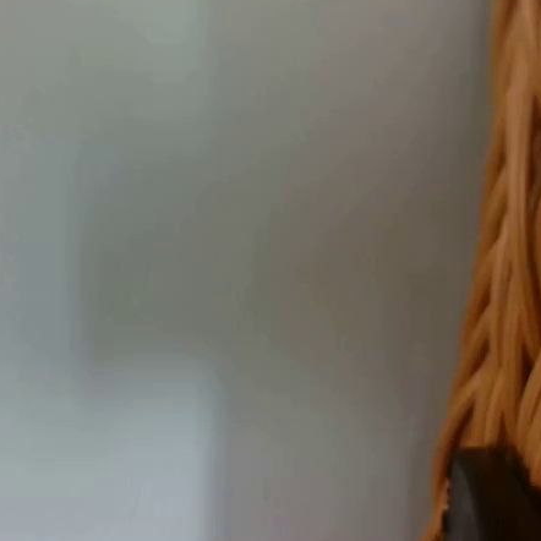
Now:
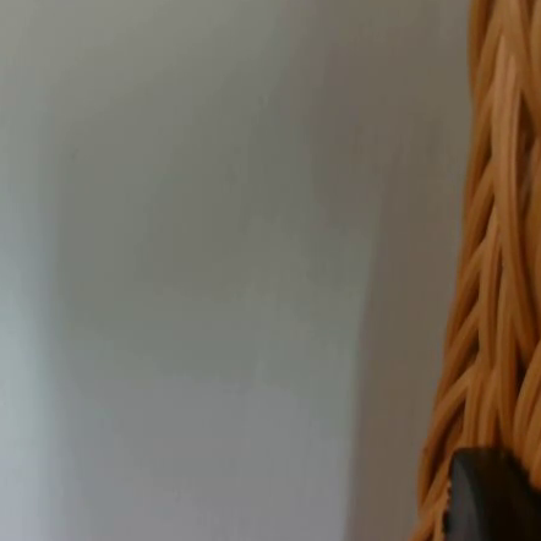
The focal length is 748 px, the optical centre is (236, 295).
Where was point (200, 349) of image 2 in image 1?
out of view
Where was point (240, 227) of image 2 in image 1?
out of view
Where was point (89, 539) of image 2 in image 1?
out of view
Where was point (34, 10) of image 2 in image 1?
out of view
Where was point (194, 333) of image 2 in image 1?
out of view
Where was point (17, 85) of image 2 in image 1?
out of view
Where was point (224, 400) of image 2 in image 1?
out of view
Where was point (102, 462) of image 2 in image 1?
out of view
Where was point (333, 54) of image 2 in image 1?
out of view
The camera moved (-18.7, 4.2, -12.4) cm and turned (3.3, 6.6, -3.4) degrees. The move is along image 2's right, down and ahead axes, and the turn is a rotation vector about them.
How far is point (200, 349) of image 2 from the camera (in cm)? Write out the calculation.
In image 1: out of view, so can't triangulate
Estimated depth: about 18.0 cm
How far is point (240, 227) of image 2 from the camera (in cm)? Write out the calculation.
In image 1: out of view, so can't triangulate
Estimated depth: about 17.6 cm
